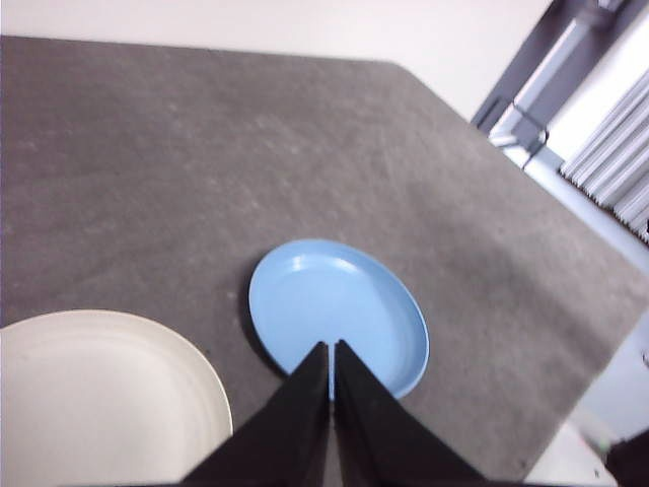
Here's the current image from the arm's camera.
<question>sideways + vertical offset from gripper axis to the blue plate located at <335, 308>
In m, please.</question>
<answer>0.002 meters right / 0.173 meters down</answer>
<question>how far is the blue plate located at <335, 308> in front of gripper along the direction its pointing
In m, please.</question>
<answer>0.344 meters</answer>
